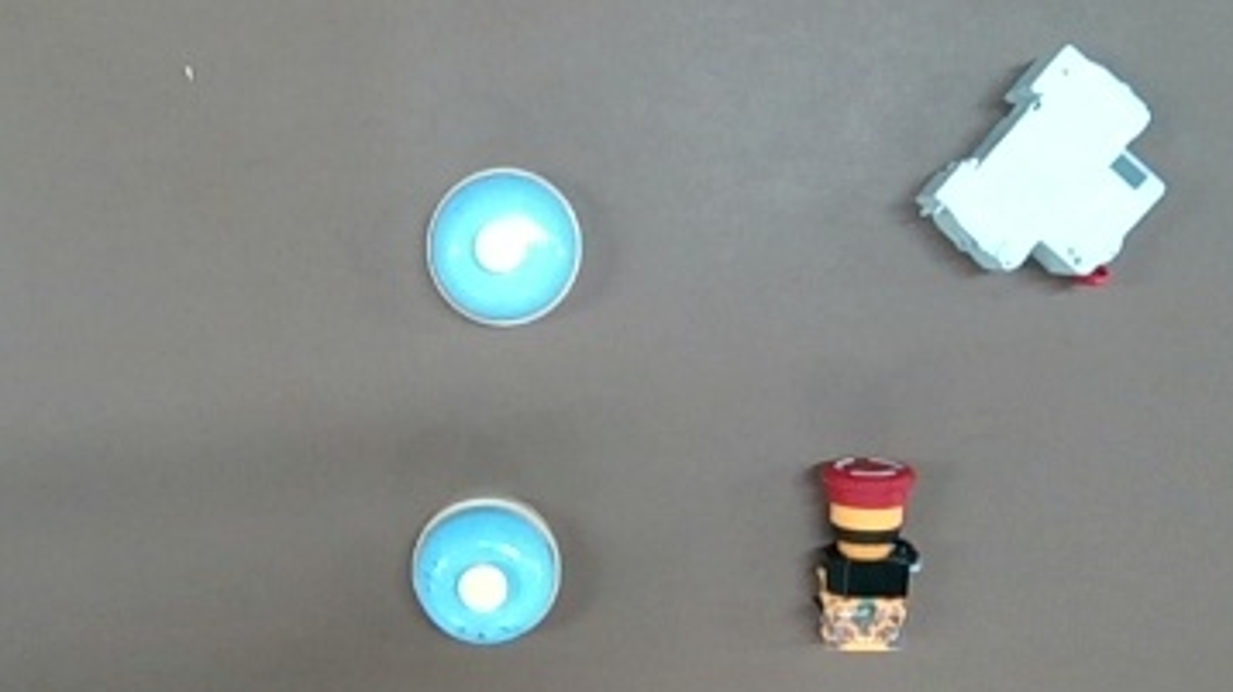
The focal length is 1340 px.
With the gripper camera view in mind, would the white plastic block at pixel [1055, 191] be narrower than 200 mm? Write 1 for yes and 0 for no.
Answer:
1
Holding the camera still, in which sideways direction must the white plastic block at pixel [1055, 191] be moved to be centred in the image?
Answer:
left
